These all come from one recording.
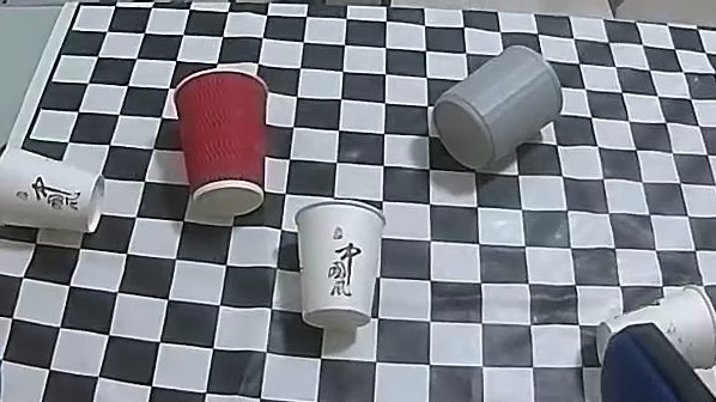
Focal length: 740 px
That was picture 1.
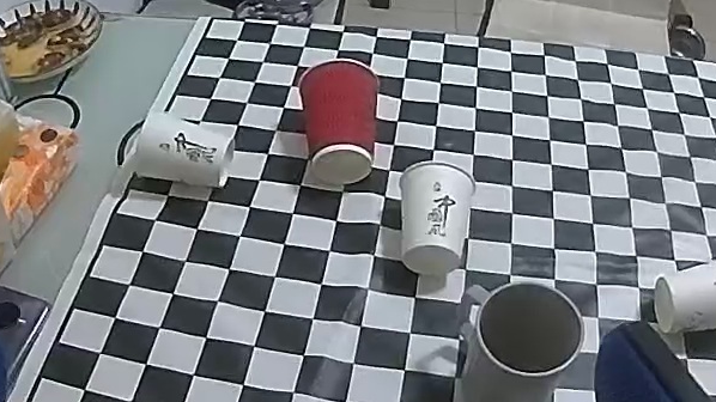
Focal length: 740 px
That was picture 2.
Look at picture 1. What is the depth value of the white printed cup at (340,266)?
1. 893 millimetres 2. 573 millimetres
2
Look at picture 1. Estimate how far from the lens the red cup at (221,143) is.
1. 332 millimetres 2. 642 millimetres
2
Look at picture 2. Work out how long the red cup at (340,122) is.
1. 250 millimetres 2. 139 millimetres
2
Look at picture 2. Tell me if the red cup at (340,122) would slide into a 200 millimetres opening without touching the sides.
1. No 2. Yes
2
